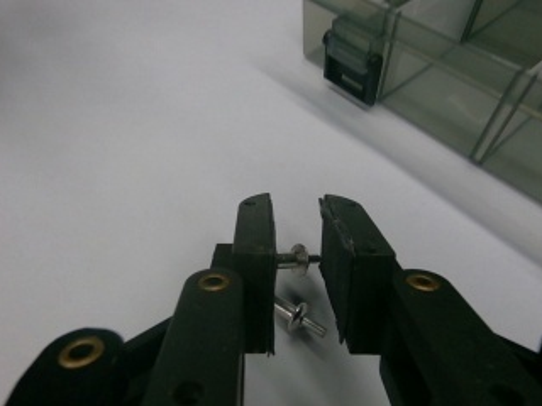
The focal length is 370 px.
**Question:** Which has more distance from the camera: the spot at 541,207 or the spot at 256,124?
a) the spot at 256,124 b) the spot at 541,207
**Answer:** a

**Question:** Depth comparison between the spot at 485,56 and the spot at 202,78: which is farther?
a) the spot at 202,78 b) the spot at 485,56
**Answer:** a

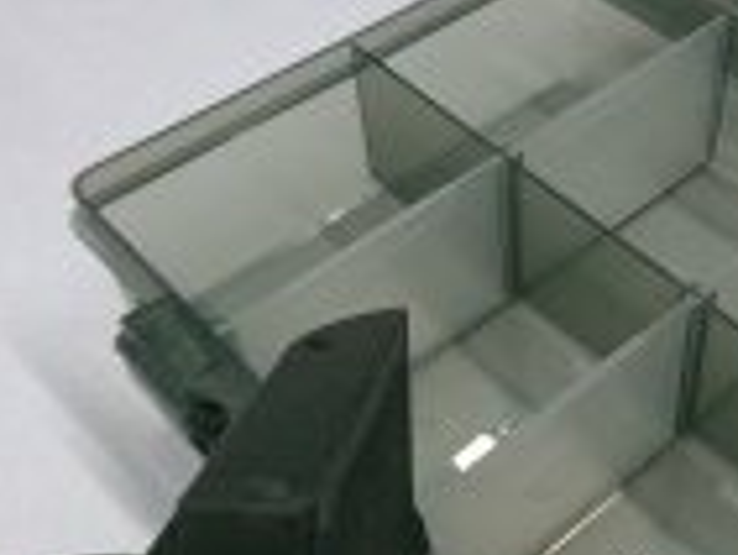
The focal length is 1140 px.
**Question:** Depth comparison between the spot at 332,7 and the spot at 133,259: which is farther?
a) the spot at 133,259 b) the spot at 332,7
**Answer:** b

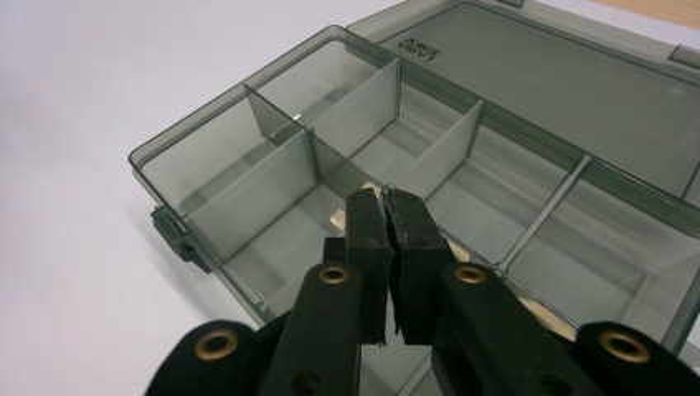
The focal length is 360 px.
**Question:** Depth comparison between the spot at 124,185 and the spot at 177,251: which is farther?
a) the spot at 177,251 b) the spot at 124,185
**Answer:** b

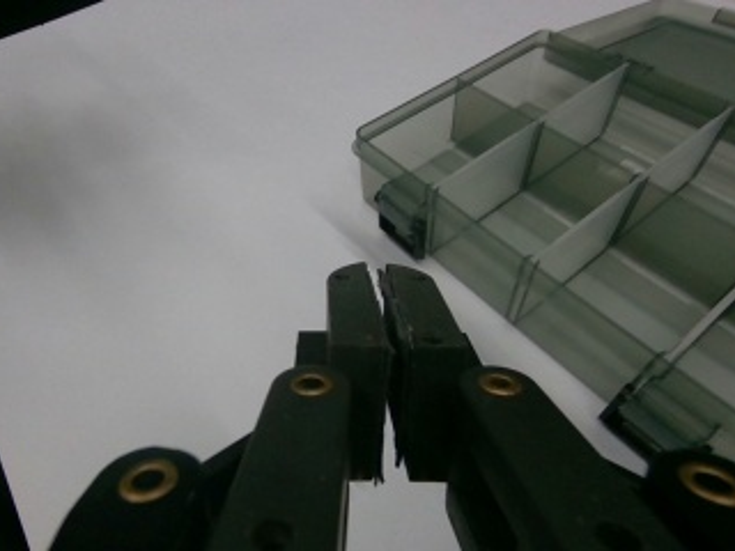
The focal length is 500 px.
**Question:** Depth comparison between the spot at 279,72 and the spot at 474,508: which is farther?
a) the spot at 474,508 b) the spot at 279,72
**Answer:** b

